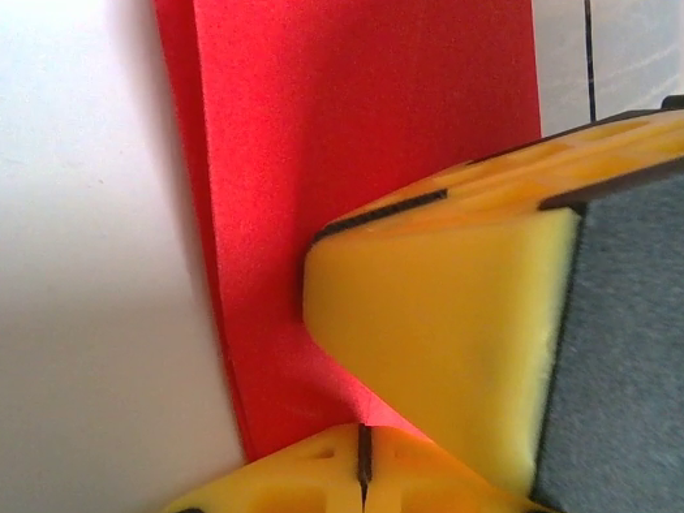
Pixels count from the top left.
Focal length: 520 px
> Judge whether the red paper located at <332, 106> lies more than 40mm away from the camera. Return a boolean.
true
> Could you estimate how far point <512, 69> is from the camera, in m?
0.117
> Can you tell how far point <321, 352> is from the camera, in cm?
8.7
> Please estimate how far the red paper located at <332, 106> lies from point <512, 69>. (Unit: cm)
5.6
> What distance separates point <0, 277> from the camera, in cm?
5.7
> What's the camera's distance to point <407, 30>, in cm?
9.3
